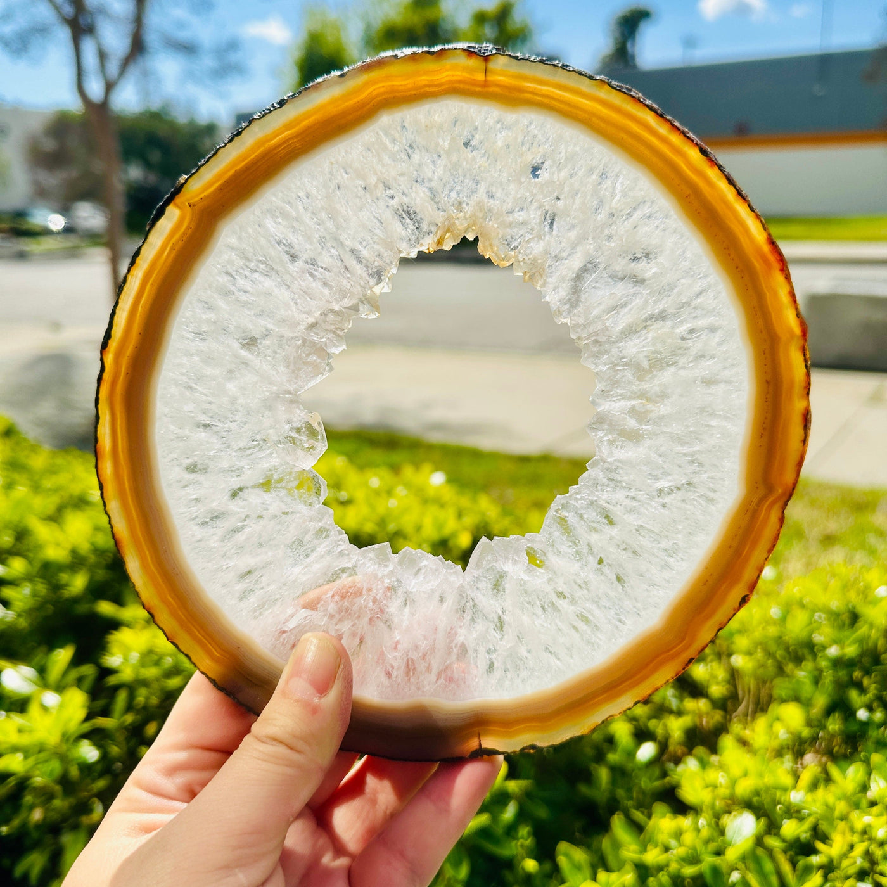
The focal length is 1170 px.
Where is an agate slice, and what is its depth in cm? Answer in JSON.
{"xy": [336, 265], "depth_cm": 29.3}
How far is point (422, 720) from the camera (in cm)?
30.6
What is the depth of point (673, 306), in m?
0.29
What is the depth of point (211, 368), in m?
0.29
